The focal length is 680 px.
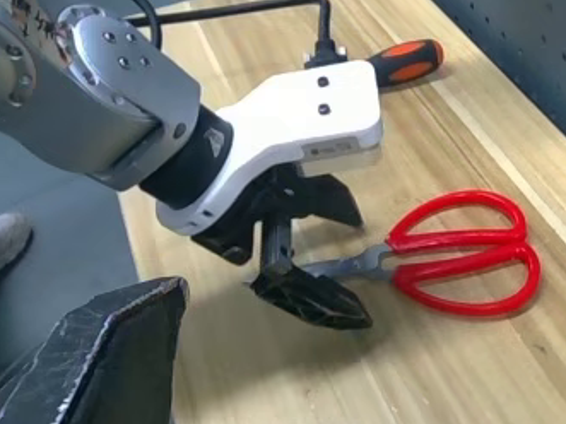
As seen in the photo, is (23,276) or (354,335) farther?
(23,276)

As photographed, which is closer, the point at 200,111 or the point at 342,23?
the point at 200,111

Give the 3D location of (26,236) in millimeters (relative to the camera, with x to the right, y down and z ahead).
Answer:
(-462, 45, 1275)

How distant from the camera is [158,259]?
0.401 meters

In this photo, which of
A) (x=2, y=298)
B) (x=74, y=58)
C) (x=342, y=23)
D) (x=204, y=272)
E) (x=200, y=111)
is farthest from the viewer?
(x=2, y=298)

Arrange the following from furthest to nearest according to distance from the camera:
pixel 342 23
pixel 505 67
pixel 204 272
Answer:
1. pixel 342 23
2. pixel 505 67
3. pixel 204 272

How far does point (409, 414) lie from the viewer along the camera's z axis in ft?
1.032

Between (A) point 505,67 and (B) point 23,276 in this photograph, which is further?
(B) point 23,276

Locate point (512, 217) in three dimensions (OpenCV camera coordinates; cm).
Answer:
(13.4, 0.3, 38.4)

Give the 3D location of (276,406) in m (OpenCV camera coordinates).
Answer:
(-0.003, 0.094, 0.327)

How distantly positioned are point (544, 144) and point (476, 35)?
13.8 cm

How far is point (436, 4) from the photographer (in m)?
0.576

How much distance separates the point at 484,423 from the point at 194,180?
17.5 cm

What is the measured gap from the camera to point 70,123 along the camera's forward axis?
273mm

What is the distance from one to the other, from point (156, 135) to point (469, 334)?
0.184 meters

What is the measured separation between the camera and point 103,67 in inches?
10.69

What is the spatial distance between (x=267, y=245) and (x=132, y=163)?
0.071 meters

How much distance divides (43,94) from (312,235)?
18.4 cm

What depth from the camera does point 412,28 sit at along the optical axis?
21.42 inches

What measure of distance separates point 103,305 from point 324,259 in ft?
0.997

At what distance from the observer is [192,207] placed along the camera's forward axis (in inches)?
12.40

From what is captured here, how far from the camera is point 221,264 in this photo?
1.287ft

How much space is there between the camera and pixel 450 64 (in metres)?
0.502
